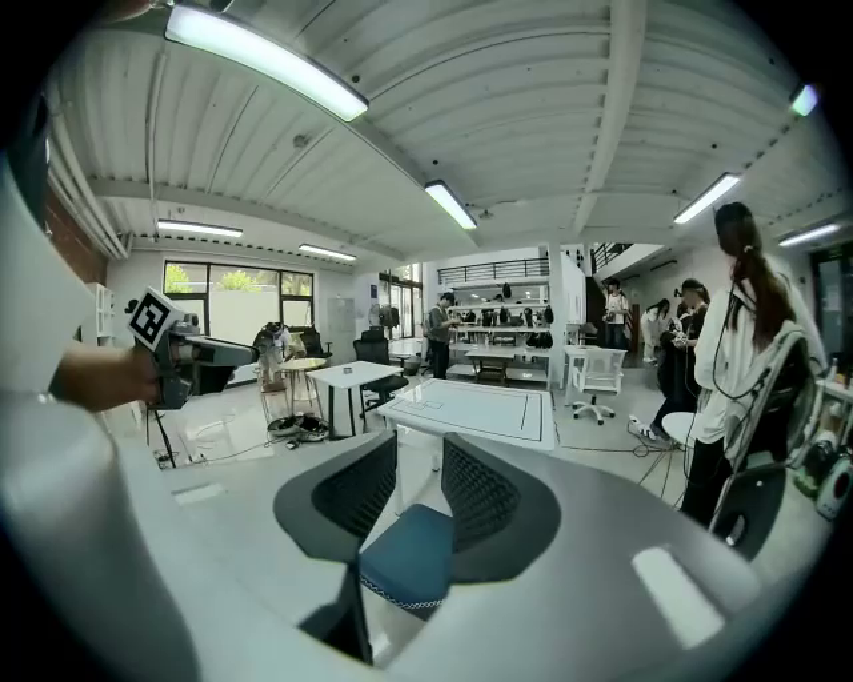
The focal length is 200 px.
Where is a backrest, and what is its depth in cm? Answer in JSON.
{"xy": [368, 349], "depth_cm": 268.1}
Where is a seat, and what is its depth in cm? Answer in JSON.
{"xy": [600, 373], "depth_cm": 179.4}
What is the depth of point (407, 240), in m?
3.80
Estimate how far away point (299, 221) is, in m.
2.39
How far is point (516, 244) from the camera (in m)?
3.42
